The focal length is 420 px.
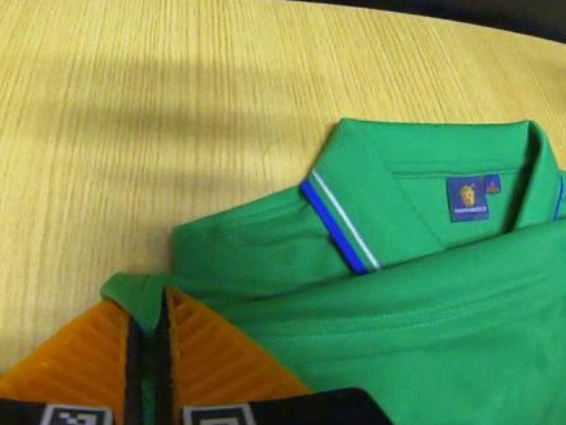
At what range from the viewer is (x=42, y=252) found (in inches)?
5.65

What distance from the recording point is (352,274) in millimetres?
177

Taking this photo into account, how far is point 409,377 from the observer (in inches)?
6.46

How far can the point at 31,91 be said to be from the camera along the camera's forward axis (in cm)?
15.7

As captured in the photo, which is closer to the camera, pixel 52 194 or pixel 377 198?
pixel 52 194

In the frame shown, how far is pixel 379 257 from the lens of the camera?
7.03 inches

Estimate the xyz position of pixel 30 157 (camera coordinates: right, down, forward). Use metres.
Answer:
(-0.105, -0.023, 0.150)

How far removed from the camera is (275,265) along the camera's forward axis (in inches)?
6.64

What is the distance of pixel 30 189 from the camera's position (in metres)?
0.147

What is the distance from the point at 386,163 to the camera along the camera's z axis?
0.191 metres

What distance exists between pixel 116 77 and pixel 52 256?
0.098m

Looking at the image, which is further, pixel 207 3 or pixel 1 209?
pixel 207 3

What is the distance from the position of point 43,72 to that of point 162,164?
0.264ft

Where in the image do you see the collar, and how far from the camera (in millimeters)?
(369,204), 182 millimeters

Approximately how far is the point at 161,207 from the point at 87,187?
0.032 m

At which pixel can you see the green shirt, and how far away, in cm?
(447,328), 17.4 cm

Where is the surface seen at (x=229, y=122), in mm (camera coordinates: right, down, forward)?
(-23, -45, 177)

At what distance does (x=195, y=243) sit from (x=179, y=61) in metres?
0.098
